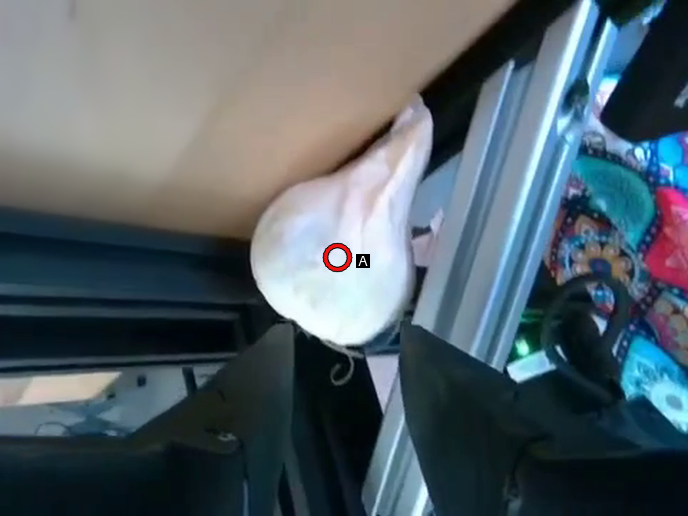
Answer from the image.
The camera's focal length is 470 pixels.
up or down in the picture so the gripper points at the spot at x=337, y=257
up
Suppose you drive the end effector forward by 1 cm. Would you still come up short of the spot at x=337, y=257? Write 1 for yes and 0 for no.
1
